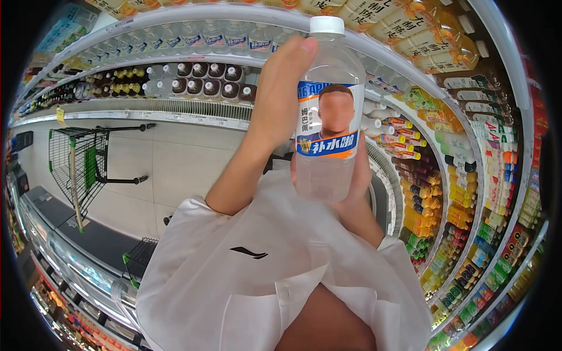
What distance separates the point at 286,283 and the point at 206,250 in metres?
0.104

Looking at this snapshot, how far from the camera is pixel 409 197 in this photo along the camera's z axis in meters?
1.101

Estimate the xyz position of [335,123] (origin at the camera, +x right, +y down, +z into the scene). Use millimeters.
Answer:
(48, -44, 143)

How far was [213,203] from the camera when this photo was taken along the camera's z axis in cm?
29.4

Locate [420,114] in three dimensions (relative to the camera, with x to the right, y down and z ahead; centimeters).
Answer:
(62.3, -26.8, 57.2)

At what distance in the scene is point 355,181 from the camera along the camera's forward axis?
20.3 cm

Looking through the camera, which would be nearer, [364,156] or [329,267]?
[364,156]

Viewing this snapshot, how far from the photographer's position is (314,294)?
0.570ft

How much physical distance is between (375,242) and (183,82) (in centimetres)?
92.4

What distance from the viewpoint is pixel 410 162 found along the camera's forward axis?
872 mm

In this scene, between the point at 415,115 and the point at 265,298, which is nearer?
the point at 265,298

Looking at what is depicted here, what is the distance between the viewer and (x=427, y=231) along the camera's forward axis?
103.9cm

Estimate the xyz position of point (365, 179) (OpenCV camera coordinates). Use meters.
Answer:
(0.106, 0.005, 0.203)

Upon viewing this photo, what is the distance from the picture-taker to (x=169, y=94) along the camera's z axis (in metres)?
0.680

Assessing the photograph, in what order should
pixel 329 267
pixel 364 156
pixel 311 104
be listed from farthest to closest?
pixel 329 267, pixel 364 156, pixel 311 104

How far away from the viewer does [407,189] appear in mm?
1084

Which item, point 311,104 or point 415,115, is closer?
point 311,104

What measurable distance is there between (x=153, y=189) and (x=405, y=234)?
2317mm

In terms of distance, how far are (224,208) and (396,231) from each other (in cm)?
160.0

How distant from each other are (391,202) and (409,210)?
0.657 ft

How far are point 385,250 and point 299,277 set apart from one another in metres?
0.270

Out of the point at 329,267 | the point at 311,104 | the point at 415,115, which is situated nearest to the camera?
the point at 311,104

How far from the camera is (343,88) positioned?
4.78 inches
